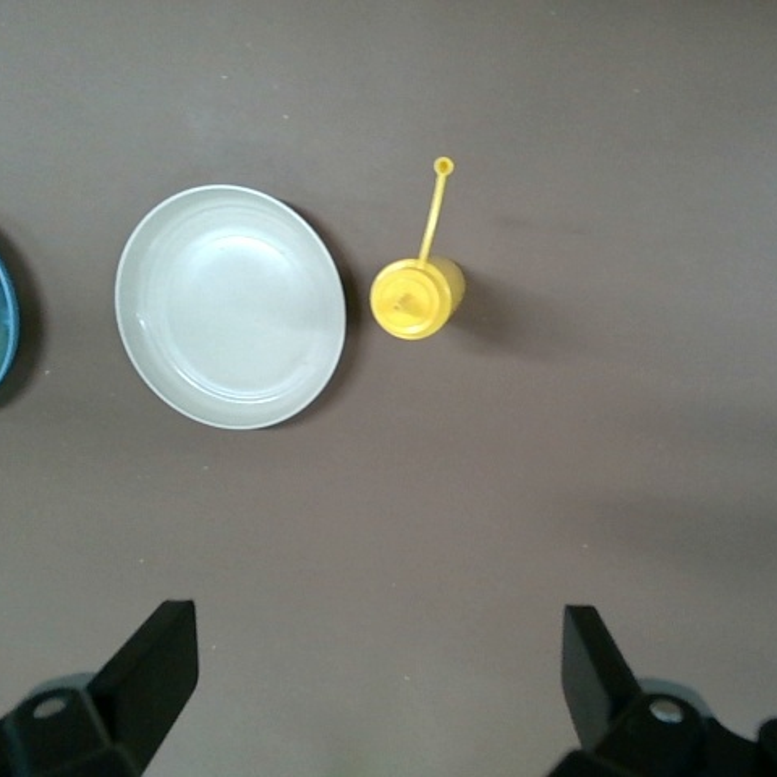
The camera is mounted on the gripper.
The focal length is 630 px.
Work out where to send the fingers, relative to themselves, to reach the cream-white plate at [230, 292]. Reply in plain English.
15 cm to the left, 10 cm up and 38 cm forward from the fingertips.
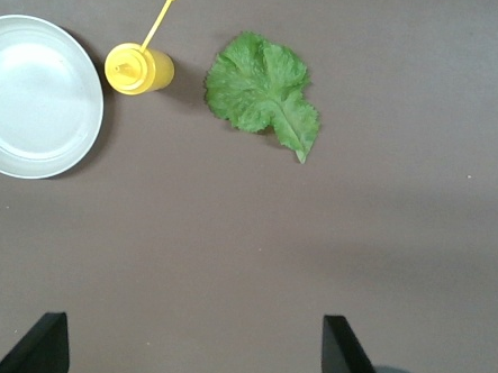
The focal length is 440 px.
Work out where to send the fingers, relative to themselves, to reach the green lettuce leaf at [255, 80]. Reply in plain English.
5 cm to the right, 12 cm up and 37 cm forward from the fingertips.
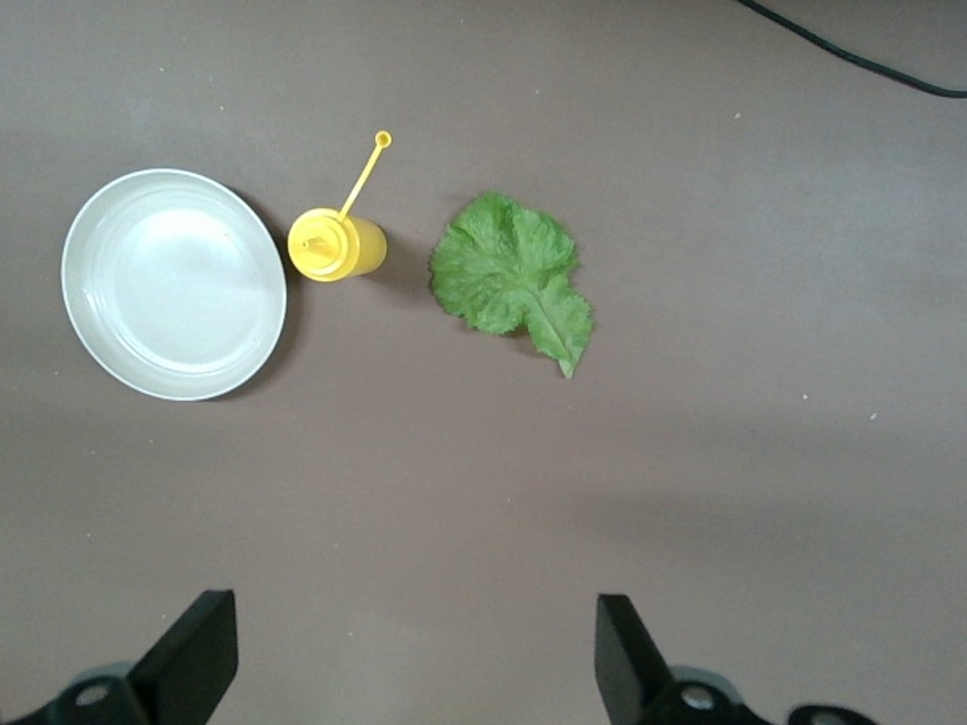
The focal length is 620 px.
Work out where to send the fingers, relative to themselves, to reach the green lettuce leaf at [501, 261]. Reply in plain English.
5 cm to the right, 12 cm up and 37 cm forward from the fingertips.
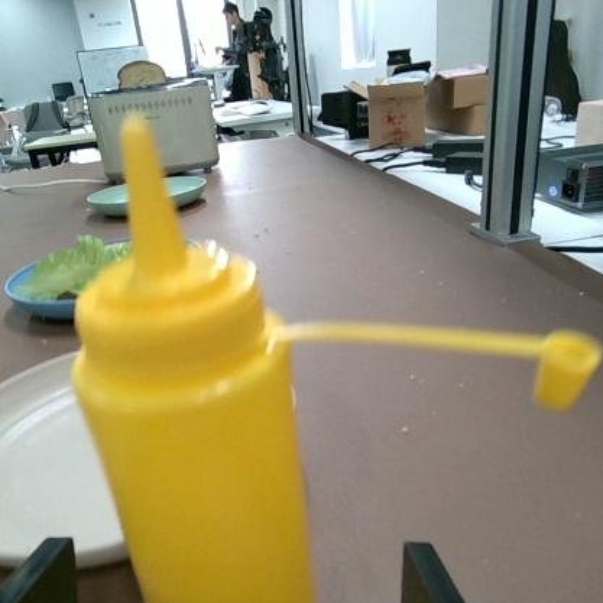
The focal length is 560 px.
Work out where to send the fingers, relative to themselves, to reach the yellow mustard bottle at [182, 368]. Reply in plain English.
1 cm to the left, 6 cm up and 6 cm back from the fingertips.
